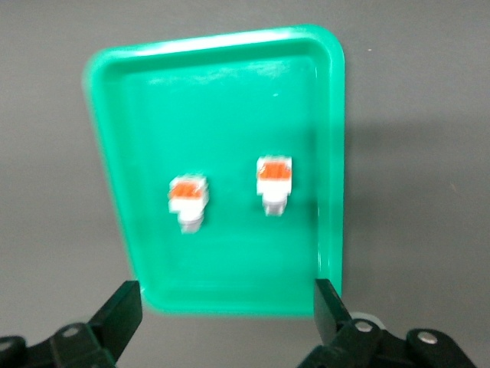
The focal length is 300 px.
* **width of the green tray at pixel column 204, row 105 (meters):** 0.27
